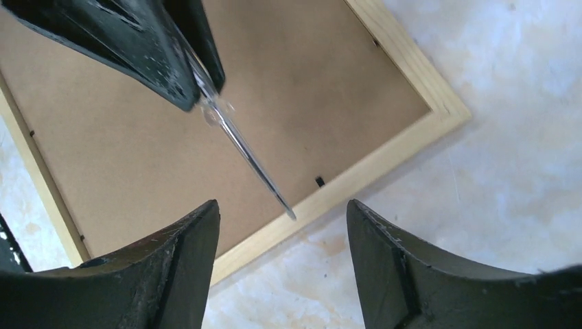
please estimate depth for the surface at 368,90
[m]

Approximately 0.195 meters.

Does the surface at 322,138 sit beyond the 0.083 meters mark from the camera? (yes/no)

yes

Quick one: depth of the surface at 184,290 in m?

Roughly 0.093 meters from the viewpoint.

